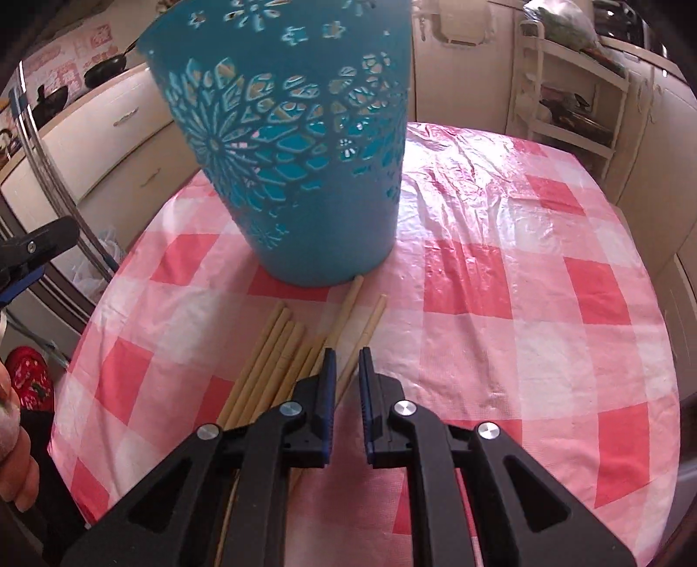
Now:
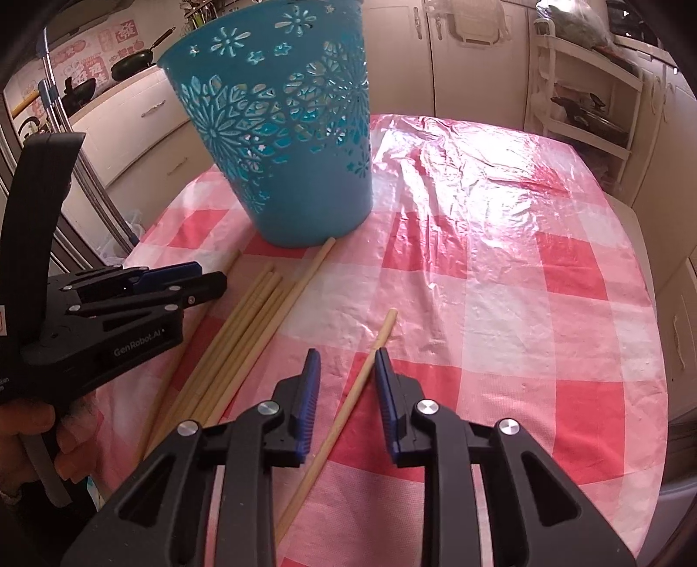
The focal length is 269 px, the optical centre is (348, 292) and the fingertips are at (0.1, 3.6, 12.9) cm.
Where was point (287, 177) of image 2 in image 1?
[318, 208]
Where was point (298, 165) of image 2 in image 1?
[333, 192]
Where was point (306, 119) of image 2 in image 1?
[352, 132]
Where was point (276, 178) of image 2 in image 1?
[303, 208]
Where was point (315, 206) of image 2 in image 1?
[345, 241]
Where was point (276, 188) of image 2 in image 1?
[301, 221]
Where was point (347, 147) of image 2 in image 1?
[390, 169]
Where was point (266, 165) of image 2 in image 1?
[291, 192]
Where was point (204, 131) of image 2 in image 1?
[201, 141]
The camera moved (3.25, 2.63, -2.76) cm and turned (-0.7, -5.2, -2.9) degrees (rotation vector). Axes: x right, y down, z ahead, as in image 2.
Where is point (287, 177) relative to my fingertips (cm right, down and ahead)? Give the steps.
Same point in image 1: (318, 208)
Lens distortion: small
Without the rotation = (318, 208) rotated by (0.7, 5.2, 2.9) degrees = (347, 204)
Disparity in x = 347 − 287 = 60 px
Pixels from centre = 347 − 348 = -1 px
Depth = (focal length × move right − pixels from centre × move ahead) / disparity = (269 × 3.25 − (-1) × (-2.76)) / 60 = (874.25 − 2.76) / 60 = 871.49 / 60 = 14.5 cm
Right of the camera ≈ -3.6 cm
Down from the camera ≈ -6.7 cm
From the fingertips = (right, down, depth) − fingertips = (-3.6, -6.7, 14.5) − (0.1, 3.6, 12.9) = (-3.7, -10.3, 1.6) cm
Would closing now pinch that exact spot? no
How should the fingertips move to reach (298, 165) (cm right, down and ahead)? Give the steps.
Same point in image 1: (333, 192)
Lens distortion: small
Without the rotation = (333, 192) rotated by (0.7, 5.2, 2.9) degrees = (363, 188)
Disparity in x = 363 − 298 = 65 px
Pixels from centre = 363 − 348 = 15 px
Depth = (focal length × move right − pixels from centre × move ahead) / disparity = (269 × 3.25 − 15 × (-2.76)) / 65 = (874.25 − (-41.4)) / 65 = 915.65 / 65 = 14.1 cm
Right of the camera ≈ -2.9 cm
Down from the camera ≈ -7.3 cm
From the fingertips = (right, down, depth) − fingertips = (-2.9, -7.3, 14.1) − (0.1, 3.6, 12.9) = (-3.0, -10.9, 1.2) cm
Would closing now pinch that exact spot? no
